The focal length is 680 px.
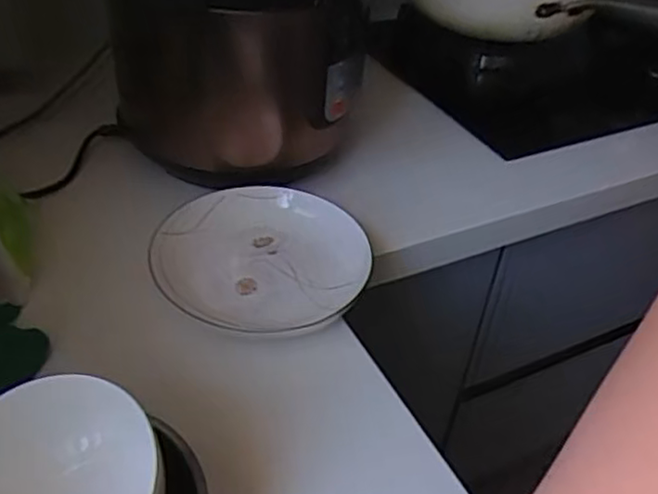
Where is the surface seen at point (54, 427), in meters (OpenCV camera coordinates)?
(-0.161, 0.106, 0.397)

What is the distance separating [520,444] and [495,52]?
781mm

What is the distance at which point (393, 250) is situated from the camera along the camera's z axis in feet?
2.35

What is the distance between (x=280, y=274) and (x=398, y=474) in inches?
8.61

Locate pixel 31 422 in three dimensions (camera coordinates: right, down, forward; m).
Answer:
(-0.173, 0.102, 0.394)

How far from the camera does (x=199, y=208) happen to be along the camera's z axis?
2.236 feet

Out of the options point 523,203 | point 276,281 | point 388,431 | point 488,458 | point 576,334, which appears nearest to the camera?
point 388,431

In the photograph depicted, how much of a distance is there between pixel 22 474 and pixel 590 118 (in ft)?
3.27

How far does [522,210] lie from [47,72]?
2.232 feet

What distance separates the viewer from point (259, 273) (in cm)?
65.0

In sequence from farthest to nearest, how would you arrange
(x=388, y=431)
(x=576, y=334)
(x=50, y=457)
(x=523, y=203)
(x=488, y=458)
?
(x=488, y=458) > (x=576, y=334) > (x=523, y=203) > (x=388, y=431) > (x=50, y=457)

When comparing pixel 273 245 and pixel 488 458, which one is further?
pixel 488 458

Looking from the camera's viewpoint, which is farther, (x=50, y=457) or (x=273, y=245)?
(x=273, y=245)

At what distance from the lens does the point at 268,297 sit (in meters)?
0.63

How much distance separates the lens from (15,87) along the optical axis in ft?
2.77

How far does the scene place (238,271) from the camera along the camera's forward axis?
0.65m

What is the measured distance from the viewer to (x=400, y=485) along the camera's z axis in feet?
1.74

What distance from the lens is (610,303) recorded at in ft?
3.60

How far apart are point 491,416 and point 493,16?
2.542ft

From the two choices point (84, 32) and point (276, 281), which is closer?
point (276, 281)

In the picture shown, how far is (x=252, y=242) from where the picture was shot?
68.1 centimetres

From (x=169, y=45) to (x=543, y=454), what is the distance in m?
1.11

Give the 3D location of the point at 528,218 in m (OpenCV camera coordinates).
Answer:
(0.235, -0.033, 0.800)
